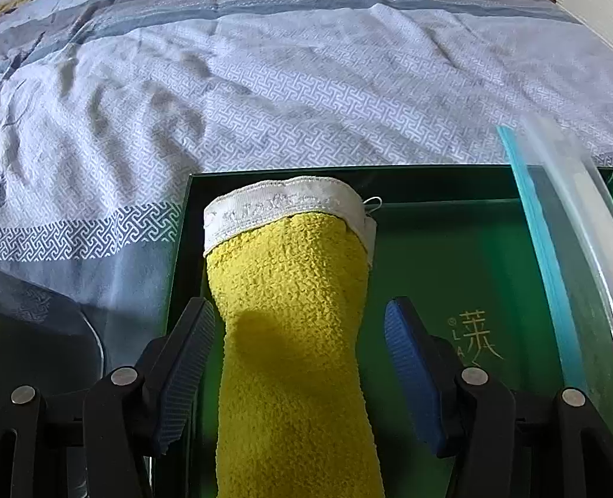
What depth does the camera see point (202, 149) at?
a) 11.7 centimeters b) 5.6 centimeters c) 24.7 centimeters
c
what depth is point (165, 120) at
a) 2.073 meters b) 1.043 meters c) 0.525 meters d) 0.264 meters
d
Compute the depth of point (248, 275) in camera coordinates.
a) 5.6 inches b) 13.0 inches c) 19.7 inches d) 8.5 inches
a
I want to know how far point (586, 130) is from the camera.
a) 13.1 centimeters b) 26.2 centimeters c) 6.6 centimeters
b
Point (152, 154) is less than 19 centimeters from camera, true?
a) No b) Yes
a
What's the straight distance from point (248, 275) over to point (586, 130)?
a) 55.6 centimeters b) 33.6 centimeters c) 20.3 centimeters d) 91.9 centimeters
b
